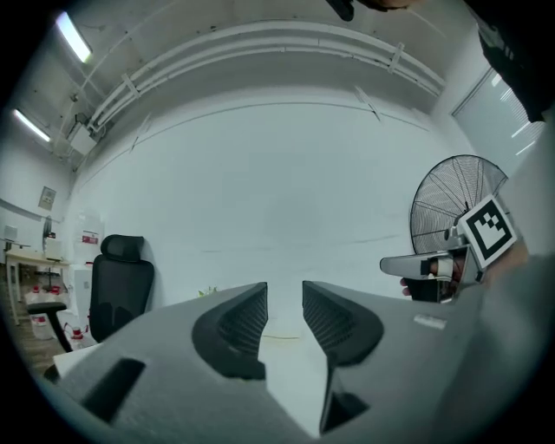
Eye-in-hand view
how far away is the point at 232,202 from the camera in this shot 0.632 m
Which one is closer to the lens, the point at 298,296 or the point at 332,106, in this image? the point at 298,296
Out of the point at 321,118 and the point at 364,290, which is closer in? the point at 364,290
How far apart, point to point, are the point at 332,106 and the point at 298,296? 1.348 m
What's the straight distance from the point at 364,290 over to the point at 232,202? 0.769 m
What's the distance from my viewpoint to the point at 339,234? 0.579 m
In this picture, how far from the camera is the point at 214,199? 0.641 m
